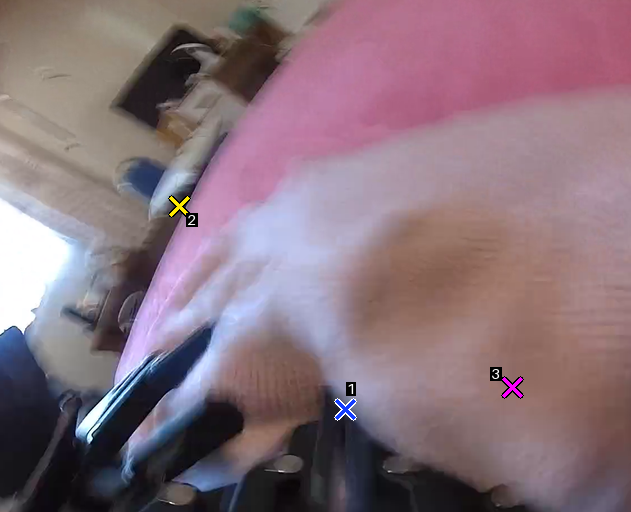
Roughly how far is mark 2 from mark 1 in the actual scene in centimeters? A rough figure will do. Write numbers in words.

one hundred forty-nine centimetres

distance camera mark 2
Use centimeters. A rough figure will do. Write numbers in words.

one hundred forty-three centimetres

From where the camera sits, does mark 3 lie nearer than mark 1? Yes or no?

yes

